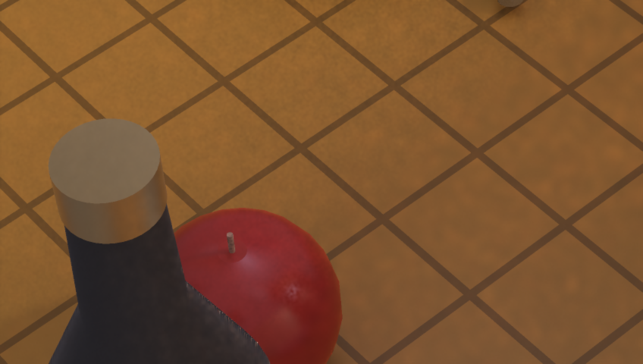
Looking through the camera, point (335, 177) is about 0.953 metres away.
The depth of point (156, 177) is 0.564 metres.
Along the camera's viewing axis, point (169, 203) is 0.949 metres out.
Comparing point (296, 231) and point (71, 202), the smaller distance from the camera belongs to point (71, 202).
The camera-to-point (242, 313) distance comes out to 0.821 metres.
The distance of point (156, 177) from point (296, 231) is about 0.288 metres.
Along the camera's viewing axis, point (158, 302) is 0.595 metres out.
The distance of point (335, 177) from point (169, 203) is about 0.075 metres.
